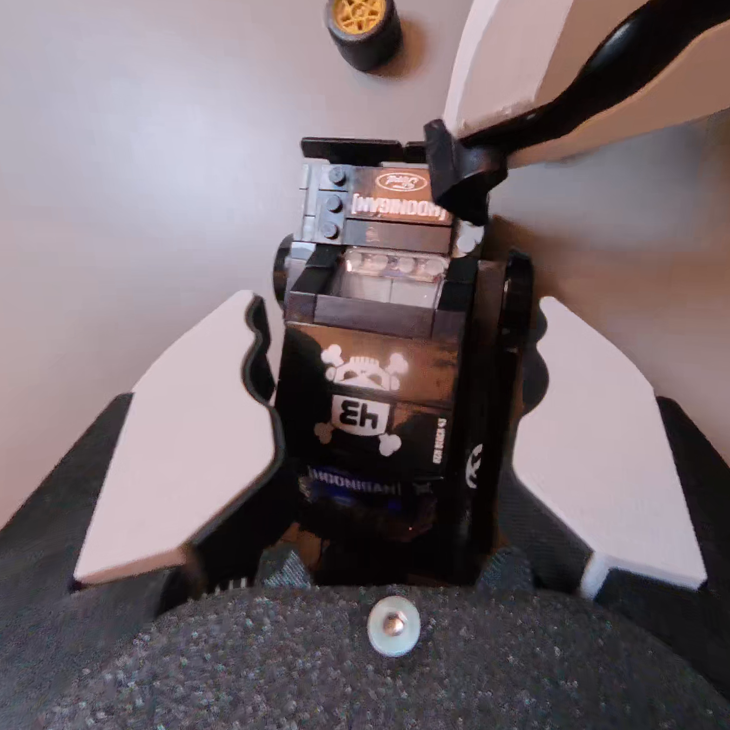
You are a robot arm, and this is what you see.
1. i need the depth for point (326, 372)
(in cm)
12 centimetres
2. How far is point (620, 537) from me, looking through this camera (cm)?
6 centimetres
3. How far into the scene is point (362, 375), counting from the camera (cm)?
11 centimetres
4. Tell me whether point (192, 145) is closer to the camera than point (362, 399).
no
